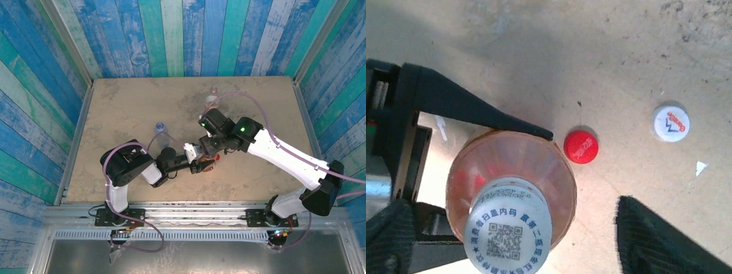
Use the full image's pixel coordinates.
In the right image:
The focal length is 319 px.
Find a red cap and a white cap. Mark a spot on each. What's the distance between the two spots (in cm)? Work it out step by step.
Red cap: pixel (581, 146), depth ≈ 28.1 cm
White cap: pixel (670, 122), depth ≈ 27.9 cm
Gap in the image plane ≈ 8.1 cm
Depth gap = 28.1 - 27.9 = 0.2 cm
Distance = √(gap in the image plane² + depth gap²) = √(8.1² + 0.2²) = 8.1 cm
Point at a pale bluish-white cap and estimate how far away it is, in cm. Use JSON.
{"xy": [508, 242], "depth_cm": 10.5}
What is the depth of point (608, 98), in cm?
29.3
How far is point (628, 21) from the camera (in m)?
0.295
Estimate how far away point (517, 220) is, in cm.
10.5
